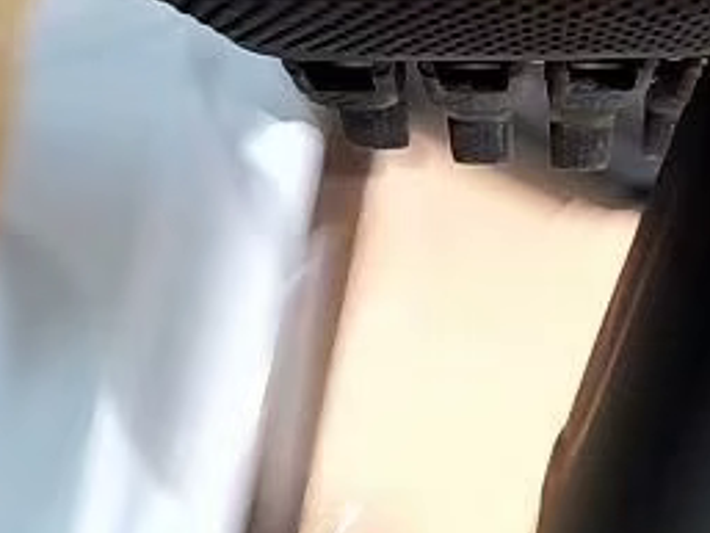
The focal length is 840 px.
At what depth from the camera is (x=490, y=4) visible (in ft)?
0.27

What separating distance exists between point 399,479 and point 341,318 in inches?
2.73

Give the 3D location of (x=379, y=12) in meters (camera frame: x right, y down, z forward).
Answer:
(0.003, -0.026, 0.088)

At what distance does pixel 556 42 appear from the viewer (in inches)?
3.62

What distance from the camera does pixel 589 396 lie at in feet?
0.25

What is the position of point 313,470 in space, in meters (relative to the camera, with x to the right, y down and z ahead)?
(-0.013, 0.073, 0.315)

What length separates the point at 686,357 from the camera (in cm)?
6.3

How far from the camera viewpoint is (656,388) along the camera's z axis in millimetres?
67

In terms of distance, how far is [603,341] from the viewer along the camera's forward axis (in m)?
0.08

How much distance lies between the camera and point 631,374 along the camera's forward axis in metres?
0.07

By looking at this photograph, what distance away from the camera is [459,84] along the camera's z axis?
12.8 cm

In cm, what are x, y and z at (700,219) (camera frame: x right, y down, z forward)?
(2.6, -0.3, 6.1)

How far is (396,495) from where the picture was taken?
0.33 metres
